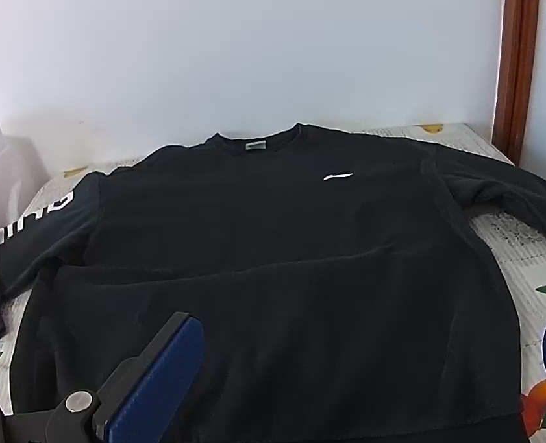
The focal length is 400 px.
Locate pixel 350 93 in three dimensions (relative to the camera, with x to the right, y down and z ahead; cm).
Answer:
(14.1, -24.1, 71.9)

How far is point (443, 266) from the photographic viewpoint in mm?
387

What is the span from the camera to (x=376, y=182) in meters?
0.562

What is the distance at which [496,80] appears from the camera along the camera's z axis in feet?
2.277

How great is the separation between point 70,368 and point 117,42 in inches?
21.88

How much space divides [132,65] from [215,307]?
510 mm

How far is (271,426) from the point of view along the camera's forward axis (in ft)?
0.955

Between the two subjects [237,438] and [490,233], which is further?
[490,233]

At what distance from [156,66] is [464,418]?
70.8 cm

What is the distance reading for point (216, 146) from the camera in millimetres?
711

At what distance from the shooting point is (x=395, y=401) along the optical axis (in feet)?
0.950

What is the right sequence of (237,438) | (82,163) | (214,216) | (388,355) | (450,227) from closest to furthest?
(237,438) → (388,355) → (450,227) → (214,216) → (82,163)

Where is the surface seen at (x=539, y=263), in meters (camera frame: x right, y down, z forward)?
(0.310, 0.054, 0.395)

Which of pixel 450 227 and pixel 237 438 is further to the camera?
pixel 450 227

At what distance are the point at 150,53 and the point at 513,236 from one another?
0.665 meters

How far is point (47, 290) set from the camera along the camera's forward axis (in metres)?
0.463

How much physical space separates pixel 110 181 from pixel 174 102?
7.44 inches

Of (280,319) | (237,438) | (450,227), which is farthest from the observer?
(450,227)

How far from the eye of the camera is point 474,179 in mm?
467

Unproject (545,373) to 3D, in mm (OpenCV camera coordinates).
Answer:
(236, 145, 283)

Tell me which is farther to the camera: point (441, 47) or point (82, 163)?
point (82, 163)

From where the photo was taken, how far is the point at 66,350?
14.66 inches

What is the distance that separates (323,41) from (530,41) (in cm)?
40.2
